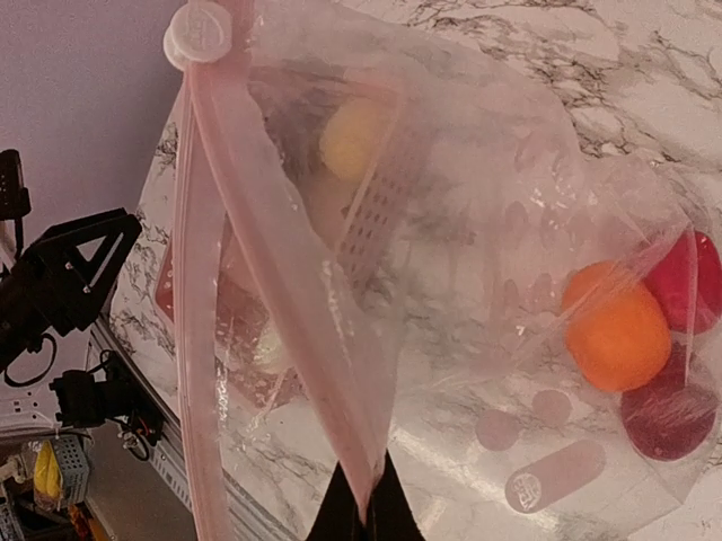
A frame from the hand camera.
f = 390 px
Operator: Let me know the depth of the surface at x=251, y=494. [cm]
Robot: 42.0 cm.
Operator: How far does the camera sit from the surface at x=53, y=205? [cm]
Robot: 52.6 cm.
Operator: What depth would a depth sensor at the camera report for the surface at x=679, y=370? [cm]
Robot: 20.6 cm.
